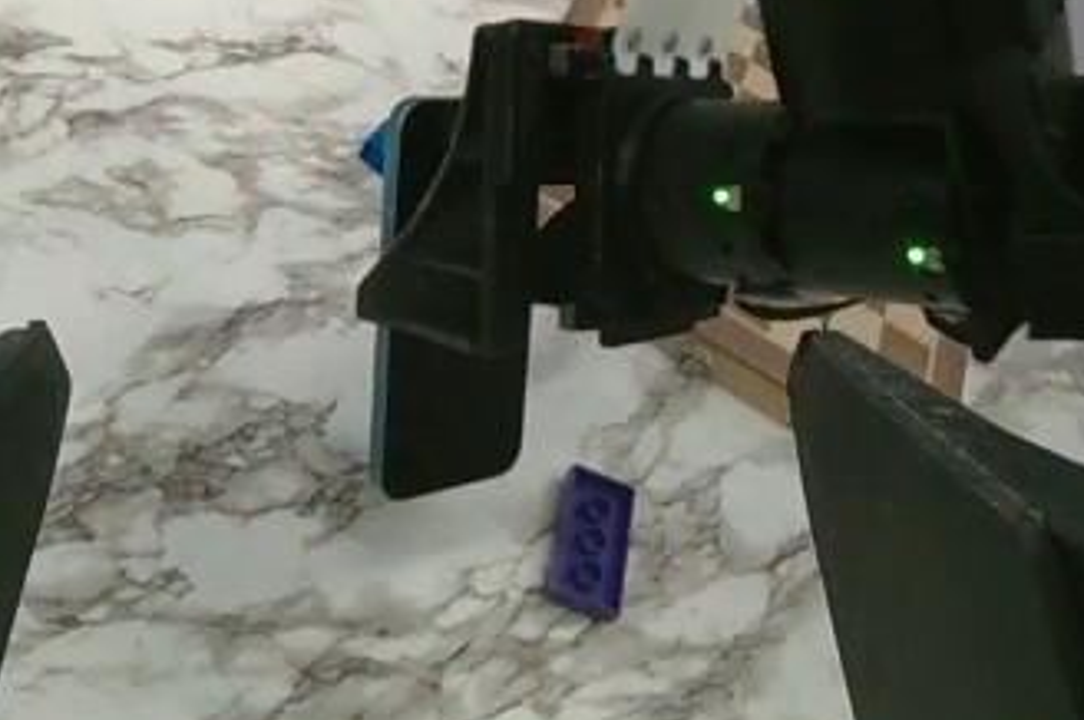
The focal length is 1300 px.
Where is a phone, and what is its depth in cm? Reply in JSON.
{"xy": [451, 414], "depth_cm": 46.3}
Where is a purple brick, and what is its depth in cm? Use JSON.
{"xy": [589, 546], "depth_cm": 56.1}
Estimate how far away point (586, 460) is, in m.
0.602
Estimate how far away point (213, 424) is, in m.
0.535
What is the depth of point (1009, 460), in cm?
10.2
